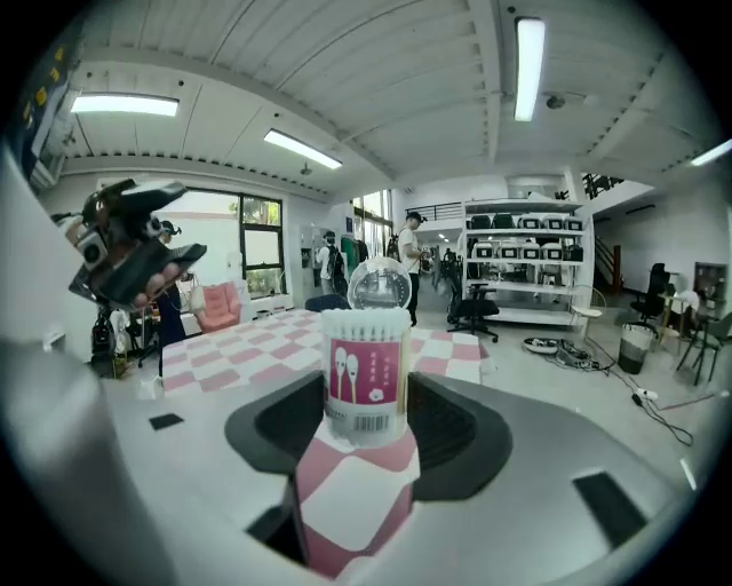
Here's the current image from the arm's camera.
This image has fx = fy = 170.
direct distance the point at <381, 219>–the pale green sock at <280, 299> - pale green sock not visible
the point at <444, 347> ↔ the point at <270, 183> distance - 4.1 m
the point at <307, 158> z distance from camera - 2.5 m
pixel of the cotton swab container - <366, 372>
